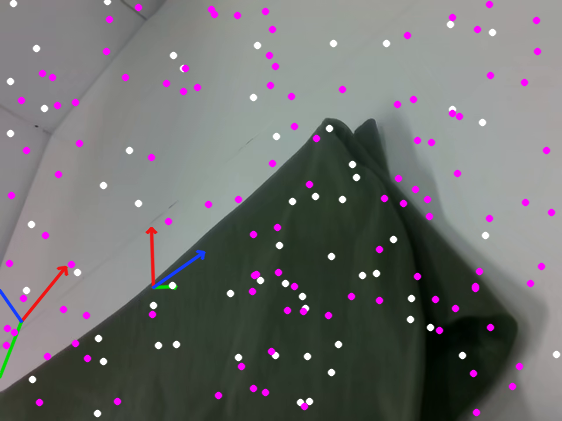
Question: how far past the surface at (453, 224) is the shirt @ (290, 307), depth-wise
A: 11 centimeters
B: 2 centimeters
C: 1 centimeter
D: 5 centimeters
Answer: D: 5 centimeters

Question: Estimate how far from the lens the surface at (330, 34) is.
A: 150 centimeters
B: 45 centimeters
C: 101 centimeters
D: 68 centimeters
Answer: B: 45 centimeters

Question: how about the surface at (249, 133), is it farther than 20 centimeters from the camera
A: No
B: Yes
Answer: B: Yes

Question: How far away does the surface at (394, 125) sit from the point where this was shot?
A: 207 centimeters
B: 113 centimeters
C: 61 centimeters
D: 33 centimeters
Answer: D: 33 centimeters

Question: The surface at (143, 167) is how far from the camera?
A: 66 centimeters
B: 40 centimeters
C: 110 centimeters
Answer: A: 66 centimeters

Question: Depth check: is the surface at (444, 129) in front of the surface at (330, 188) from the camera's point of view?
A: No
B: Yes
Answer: B: Yes

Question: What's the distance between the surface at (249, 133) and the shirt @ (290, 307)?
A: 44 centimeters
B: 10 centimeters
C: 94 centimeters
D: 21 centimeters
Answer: D: 21 centimeters

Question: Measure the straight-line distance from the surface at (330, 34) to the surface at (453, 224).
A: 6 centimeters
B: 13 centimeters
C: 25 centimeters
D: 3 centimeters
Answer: C: 25 centimeters

